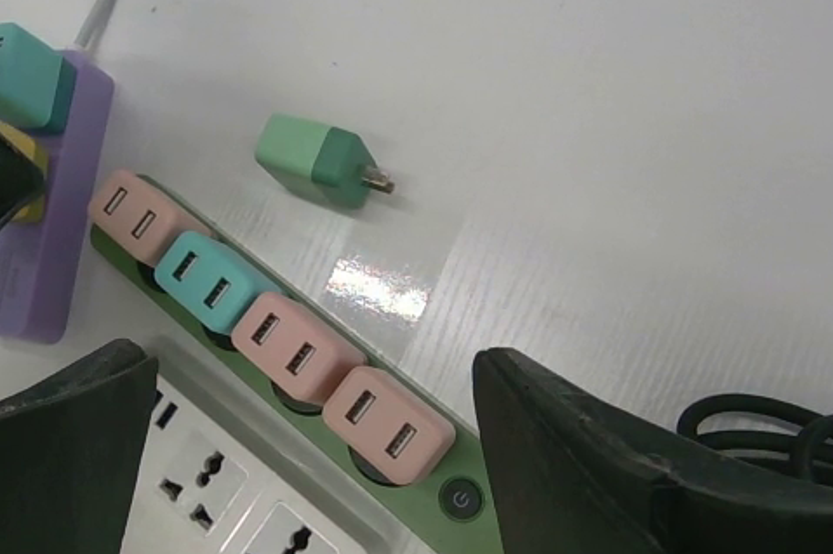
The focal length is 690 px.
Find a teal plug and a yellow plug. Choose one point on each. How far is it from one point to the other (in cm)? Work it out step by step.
Teal plug: at (324, 164), depth ≈ 29.9 cm
Yellow plug: at (23, 143), depth ≈ 32.8 cm
Offset in the image plane ≈ 14.6 cm
Depth offset = 32.8 - 29.9 = 2.9 cm
Distance = √(offset in the image plane² + depth offset²) = √(14.6² + 2.9²) = 14.9 cm
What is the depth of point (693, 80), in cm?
30.1
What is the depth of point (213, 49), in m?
0.379
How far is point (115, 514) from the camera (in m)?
0.126
